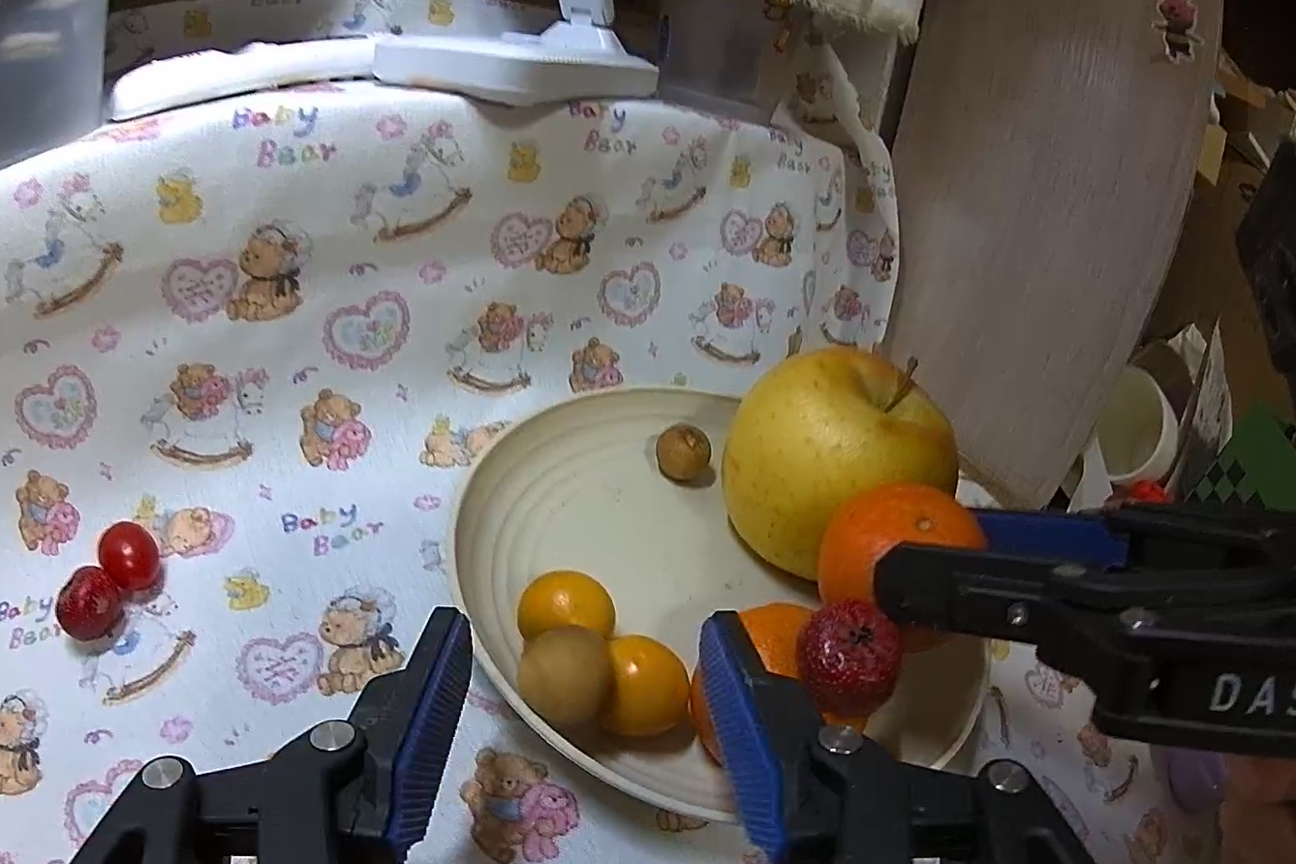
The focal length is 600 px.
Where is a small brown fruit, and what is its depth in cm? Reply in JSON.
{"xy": [684, 452], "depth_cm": 24.4}
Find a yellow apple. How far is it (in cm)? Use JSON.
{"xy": [835, 463], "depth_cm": 17.4}
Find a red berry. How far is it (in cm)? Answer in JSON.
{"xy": [848, 655], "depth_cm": 11.9}
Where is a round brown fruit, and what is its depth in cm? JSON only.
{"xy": [567, 674], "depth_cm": 14.1}
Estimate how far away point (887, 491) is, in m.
0.146
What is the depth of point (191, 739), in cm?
13.4
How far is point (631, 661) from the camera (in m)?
0.150
